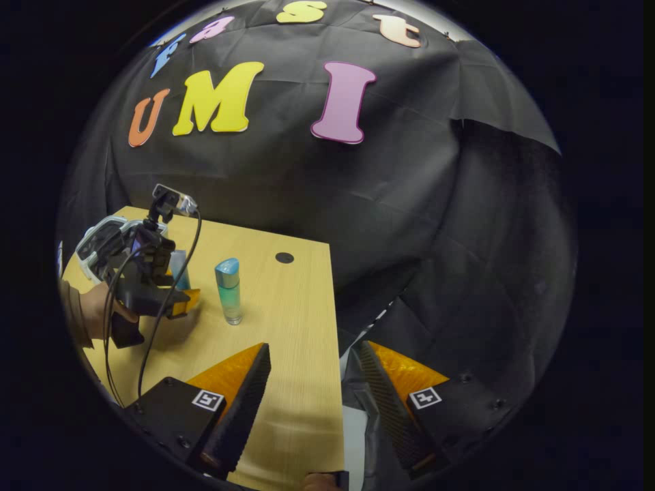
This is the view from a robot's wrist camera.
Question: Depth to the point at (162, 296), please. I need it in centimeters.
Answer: 22.2 centimetres.

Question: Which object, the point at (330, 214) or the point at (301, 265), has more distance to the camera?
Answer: The point at (330, 214).

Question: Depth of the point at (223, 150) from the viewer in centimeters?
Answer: 58.6 centimetres.

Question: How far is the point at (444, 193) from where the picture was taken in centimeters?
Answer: 68.7 centimetres.

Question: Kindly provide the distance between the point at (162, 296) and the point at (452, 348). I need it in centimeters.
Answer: 88.9 centimetres.

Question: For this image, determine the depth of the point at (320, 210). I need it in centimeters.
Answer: 71.4 centimetres.

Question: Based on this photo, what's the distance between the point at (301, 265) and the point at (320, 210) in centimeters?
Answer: 23.0 centimetres.

